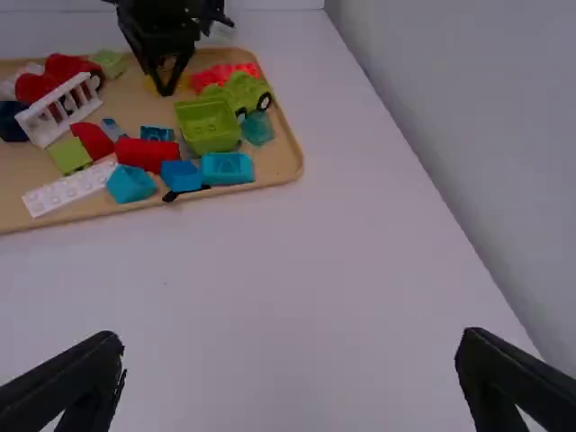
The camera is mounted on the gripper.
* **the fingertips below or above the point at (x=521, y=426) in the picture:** Above
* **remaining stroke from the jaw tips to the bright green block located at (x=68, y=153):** 292 mm
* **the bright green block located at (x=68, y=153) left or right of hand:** Left
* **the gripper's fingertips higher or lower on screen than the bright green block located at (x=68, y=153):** Lower
